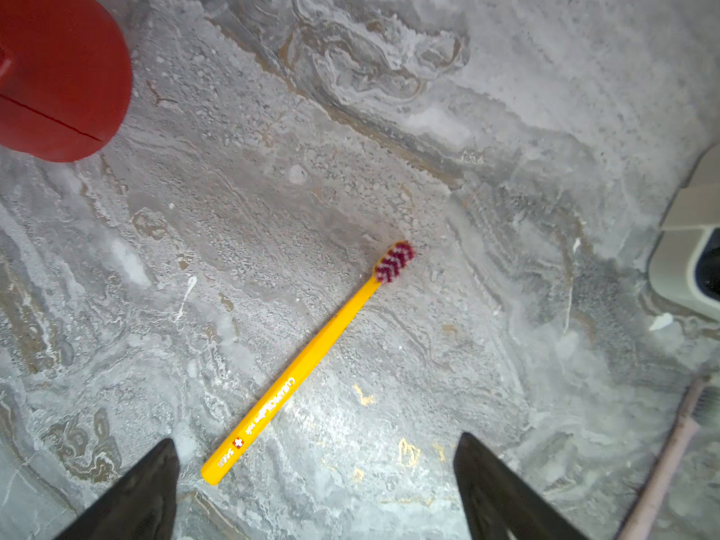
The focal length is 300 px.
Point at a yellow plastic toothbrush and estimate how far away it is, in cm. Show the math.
Pixel: (400, 254)
Edge pixels: (205, 480), (409, 244)
Apparent size = sqrt((409 - 205)**2 + (480 - 244)**2) = 312 px
Actual size ~ 17.6 cm
Depth = focal length * actual size / apparent size = 300 * 17.6 / 312 = 16.9 cm
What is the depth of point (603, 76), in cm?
15.6
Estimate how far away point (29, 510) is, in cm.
20.2
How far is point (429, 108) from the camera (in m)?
0.163
